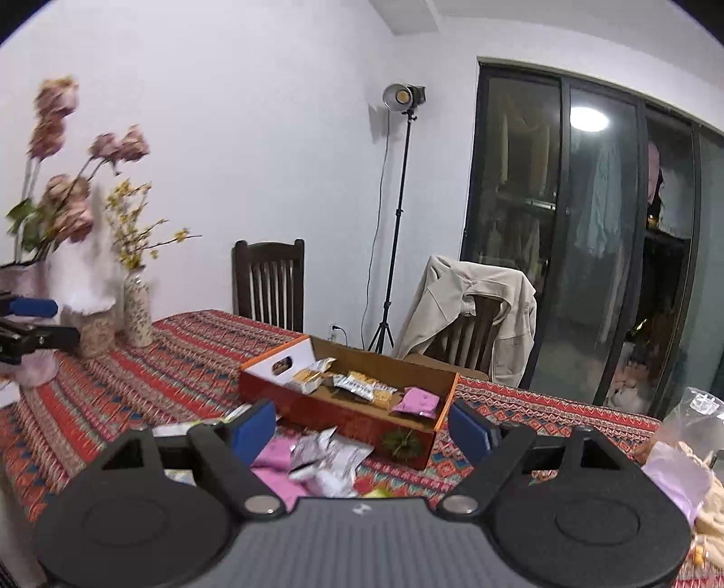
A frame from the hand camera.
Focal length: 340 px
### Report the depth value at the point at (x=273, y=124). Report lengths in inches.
42.3

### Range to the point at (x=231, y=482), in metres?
0.062

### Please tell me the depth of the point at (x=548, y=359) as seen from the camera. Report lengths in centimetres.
210.0

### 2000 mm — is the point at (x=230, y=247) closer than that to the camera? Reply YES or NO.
YES

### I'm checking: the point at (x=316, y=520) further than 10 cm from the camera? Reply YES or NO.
NO

